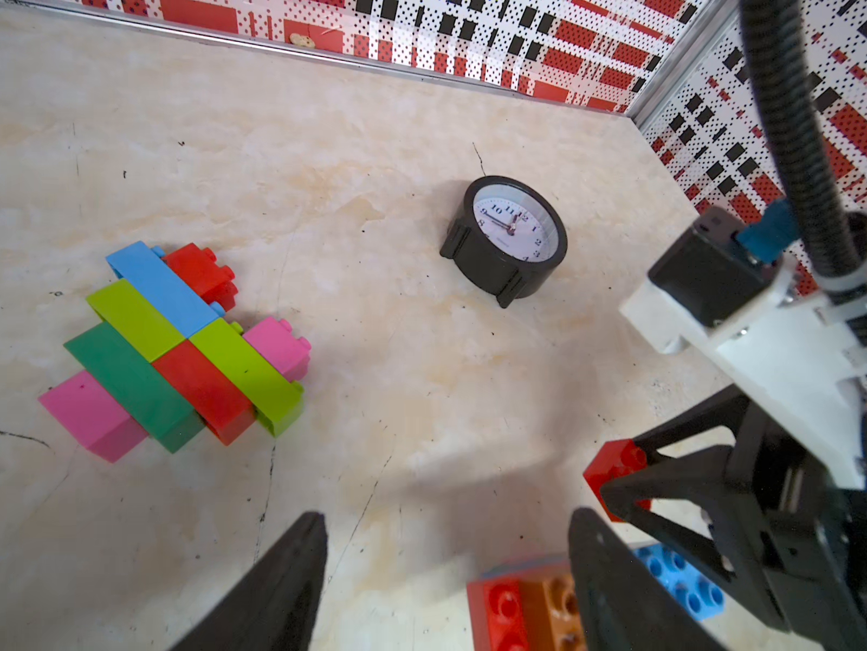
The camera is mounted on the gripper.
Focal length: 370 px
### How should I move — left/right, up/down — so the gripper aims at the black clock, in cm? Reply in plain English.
Move 5.6 cm to the right and 0.3 cm up to align with the black clock.

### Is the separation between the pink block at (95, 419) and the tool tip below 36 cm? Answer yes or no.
Yes

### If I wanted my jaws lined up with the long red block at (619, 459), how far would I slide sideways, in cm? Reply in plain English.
About 9.9 cm to the right, I think.

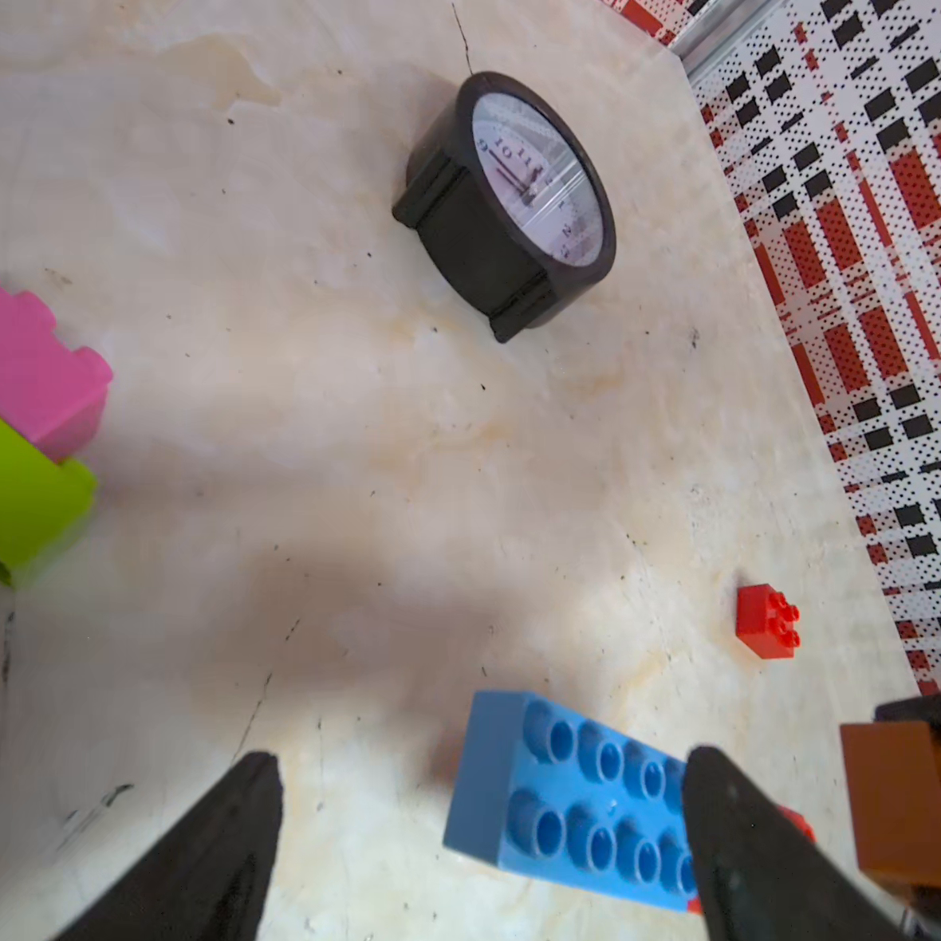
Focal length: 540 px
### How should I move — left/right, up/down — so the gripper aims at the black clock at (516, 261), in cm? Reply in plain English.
Move 1.7 cm to the right and 5.9 cm up to align with the black clock.

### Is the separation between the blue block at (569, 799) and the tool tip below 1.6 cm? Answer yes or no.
No

